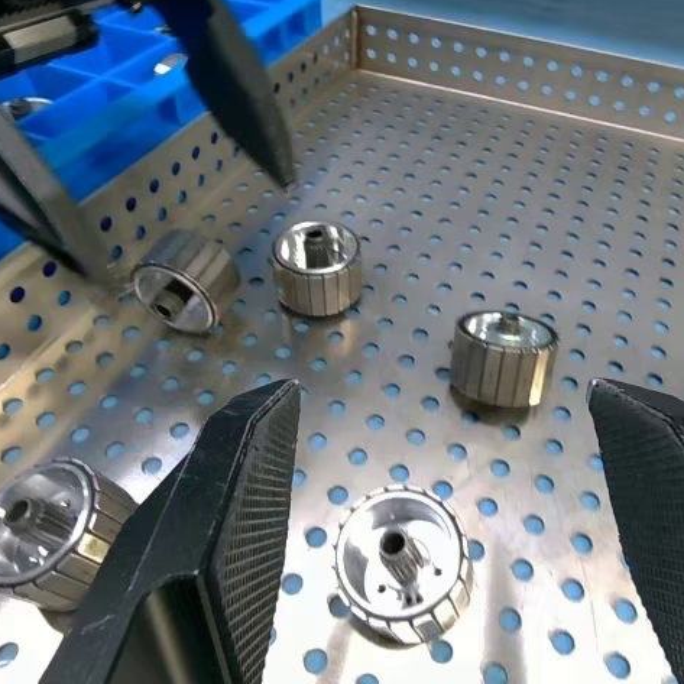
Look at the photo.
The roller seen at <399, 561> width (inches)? 1.4 in.
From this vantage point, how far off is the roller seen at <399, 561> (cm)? 14.6 cm.
